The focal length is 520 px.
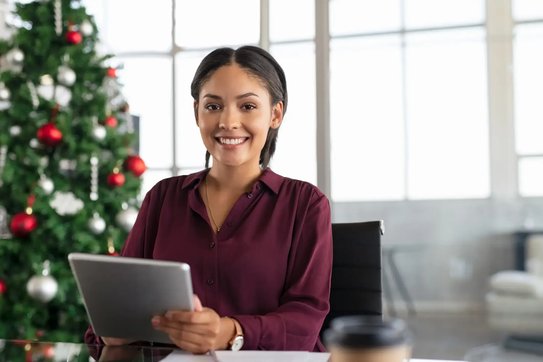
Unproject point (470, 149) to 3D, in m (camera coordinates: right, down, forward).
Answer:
(1.30, -0.21, 3.40)

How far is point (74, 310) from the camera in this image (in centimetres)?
276

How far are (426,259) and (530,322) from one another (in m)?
0.71

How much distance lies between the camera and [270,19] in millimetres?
3900

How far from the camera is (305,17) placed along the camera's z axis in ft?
12.5

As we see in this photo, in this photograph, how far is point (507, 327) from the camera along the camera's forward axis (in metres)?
3.25

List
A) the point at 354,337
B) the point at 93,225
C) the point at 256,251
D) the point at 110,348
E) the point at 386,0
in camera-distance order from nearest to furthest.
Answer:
the point at 354,337 → the point at 110,348 → the point at 256,251 → the point at 93,225 → the point at 386,0

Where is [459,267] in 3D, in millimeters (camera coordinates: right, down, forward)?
(1240, 566, 3420)

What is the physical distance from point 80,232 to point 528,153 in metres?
2.71

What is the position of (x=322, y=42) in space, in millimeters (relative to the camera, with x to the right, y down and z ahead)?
(366, -989, 3719)

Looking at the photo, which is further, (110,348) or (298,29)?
(298,29)

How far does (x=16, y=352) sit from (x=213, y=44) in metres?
3.34

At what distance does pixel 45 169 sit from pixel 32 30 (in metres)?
0.77

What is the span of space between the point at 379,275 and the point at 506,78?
249cm

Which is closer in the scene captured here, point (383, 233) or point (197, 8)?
point (383, 233)

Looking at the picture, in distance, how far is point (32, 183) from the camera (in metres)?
2.68

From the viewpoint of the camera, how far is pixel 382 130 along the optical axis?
357cm

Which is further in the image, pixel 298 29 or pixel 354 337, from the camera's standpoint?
pixel 298 29

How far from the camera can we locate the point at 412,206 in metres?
3.52

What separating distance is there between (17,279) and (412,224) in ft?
7.94

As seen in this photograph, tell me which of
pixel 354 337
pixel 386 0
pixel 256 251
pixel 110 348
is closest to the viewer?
pixel 354 337

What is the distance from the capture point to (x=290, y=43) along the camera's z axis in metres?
3.84

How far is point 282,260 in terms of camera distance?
130cm
